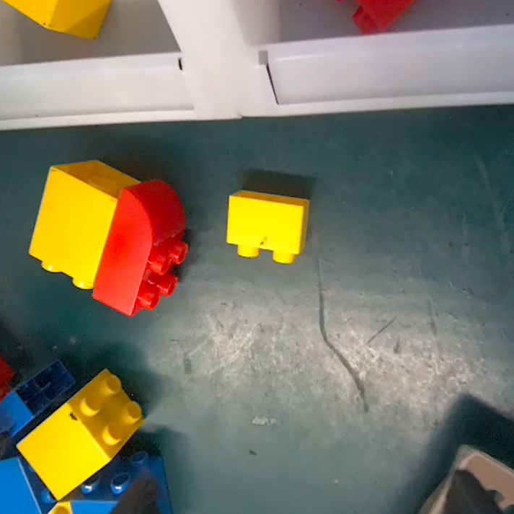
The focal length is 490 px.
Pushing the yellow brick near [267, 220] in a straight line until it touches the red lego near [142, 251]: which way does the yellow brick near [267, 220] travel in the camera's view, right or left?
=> left
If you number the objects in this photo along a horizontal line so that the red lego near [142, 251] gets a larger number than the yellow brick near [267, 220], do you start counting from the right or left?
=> right
